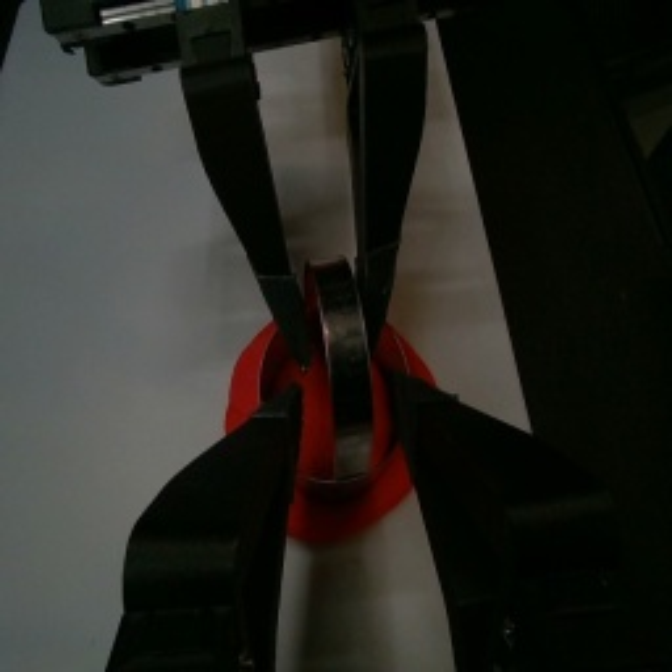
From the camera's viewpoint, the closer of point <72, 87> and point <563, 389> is point <563, 389>.
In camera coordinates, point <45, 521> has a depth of 14.7 cm.
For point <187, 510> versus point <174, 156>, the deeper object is point <174, 156>.
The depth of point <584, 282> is 19.0 cm.
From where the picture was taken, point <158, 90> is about 21.4 cm away.
